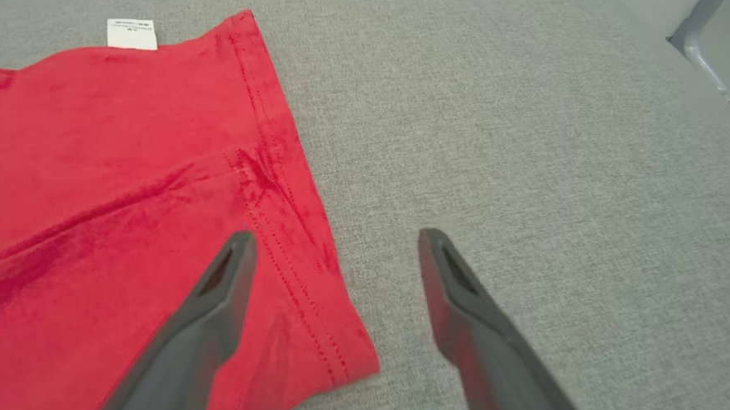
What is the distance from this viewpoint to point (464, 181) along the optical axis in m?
0.209

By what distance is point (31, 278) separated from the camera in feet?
0.473

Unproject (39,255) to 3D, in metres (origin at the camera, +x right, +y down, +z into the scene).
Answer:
(-0.127, 0.020, 0.146)

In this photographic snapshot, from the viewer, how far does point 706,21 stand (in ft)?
2.669

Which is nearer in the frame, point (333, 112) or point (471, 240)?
point (471, 240)

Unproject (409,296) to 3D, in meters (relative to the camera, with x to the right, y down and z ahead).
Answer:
(0.018, 0.038, 0.172)

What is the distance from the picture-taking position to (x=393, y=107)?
0.754 feet

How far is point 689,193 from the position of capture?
0.755ft

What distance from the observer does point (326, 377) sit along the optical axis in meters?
0.149

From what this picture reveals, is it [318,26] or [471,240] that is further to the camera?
[318,26]

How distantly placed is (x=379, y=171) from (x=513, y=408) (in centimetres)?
14.7

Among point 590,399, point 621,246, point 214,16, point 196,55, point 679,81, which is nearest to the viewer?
point 590,399

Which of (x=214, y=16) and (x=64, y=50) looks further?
(x=214, y=16)

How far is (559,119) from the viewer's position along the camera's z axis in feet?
0.804

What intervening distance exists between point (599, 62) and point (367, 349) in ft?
0.817

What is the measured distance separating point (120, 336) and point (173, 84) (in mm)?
135

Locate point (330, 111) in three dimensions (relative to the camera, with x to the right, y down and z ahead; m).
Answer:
(-0.019, -0.051, 0.222)

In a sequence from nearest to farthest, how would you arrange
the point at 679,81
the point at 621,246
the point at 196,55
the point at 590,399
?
the point at 590,399
the point at 621,246
the point at 196,55
the point at 679,81

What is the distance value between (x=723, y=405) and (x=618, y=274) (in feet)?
0.205

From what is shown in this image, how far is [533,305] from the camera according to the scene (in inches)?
7.06

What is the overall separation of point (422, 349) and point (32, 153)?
19.6 cm

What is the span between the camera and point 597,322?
0.181 meters

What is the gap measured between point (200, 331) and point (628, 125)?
266mm
